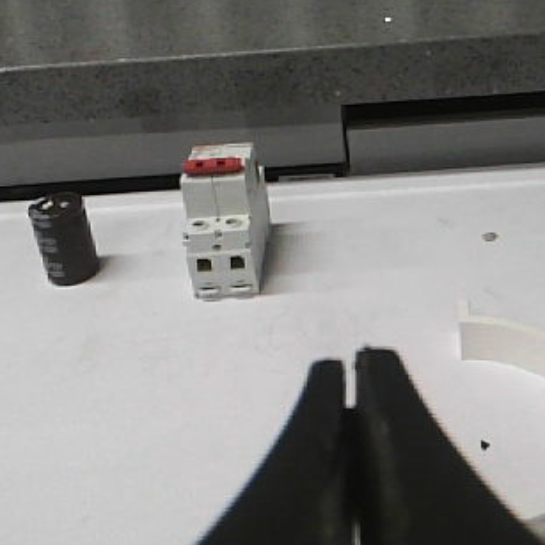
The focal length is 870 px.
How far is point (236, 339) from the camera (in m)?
0.44
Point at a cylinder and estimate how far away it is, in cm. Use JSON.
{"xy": [64, 244], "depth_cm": 49.2}
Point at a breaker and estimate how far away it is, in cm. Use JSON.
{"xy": [222, 176], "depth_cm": 46.2}
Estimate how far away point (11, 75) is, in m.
0.55
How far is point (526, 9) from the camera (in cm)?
57.6
